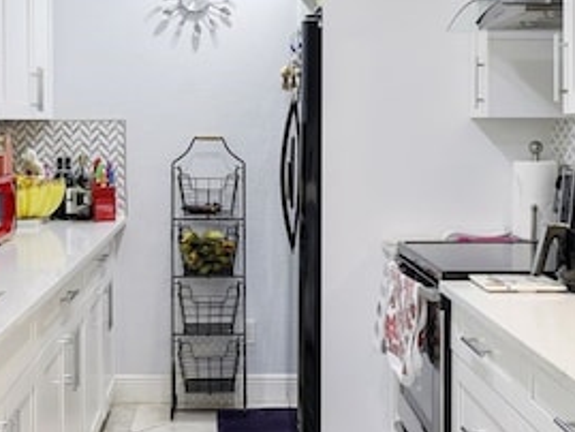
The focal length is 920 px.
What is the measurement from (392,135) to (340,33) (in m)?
0.46

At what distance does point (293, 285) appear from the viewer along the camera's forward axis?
178 inches

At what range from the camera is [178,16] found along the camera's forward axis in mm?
4537

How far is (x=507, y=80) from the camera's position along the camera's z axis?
3563mm

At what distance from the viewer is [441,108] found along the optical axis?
3699mm

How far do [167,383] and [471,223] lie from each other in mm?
1817

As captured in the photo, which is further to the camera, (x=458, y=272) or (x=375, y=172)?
(x=375, y=172)

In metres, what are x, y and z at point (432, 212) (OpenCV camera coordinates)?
(0.58, -0.02, 3.74)

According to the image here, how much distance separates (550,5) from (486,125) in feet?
3.18

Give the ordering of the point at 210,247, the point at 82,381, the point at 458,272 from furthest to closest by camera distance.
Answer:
the point at 210,247
the point at 82,381
the point at 458,272

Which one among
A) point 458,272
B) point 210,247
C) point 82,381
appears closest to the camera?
point 458,272

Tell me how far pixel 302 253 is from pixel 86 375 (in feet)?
3.18

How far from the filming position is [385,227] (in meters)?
3.72

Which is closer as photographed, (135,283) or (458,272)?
(458,272)

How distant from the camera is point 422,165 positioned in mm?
3713

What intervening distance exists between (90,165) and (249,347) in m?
1.20

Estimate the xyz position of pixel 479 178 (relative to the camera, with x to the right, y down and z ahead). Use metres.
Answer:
(0.77, -0.15, 3.74)

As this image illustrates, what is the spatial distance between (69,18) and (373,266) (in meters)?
2.01

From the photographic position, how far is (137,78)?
456 centimetres

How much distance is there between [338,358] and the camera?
3.74m

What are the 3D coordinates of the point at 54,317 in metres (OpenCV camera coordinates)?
(-0.71, 0.31, 2.82)

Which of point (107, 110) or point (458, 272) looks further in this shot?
point (107, 110)

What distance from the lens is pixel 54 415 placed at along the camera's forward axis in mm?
2836
